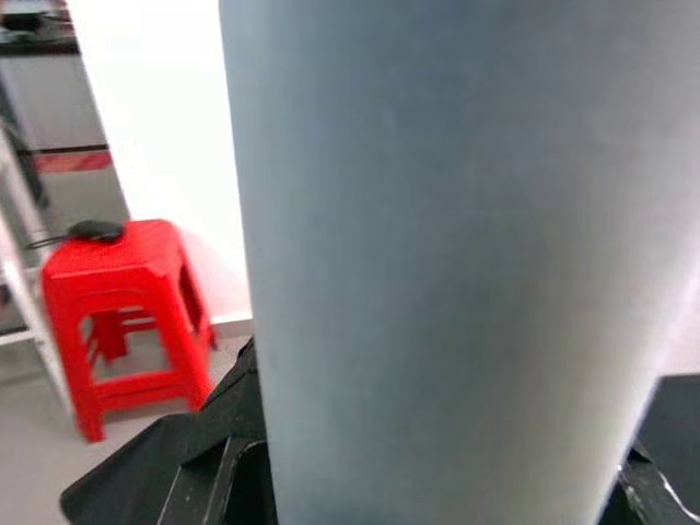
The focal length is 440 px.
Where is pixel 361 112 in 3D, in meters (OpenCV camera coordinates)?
(0.001, -0.013, 0.039)

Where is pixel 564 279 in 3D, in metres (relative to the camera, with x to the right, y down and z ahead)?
(0.021, 0.002, 0.043)

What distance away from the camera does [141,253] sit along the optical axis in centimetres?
90.4

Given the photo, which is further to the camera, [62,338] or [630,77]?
[62,338]

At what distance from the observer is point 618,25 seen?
0.117 ft

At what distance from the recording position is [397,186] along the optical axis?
0.134ft

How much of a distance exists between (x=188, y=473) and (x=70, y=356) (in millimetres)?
1028

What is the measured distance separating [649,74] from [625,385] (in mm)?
34

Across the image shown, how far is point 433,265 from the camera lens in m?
0.04

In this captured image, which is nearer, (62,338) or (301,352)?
(301,352)

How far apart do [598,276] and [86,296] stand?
98.3 cm

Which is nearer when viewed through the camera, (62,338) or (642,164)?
(642,164)

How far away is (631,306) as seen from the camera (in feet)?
0.15

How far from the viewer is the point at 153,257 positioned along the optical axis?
0.89 m

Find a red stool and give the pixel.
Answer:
(127, 317)

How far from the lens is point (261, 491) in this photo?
0.06 m

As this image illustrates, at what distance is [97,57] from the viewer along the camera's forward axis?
0.91 metres
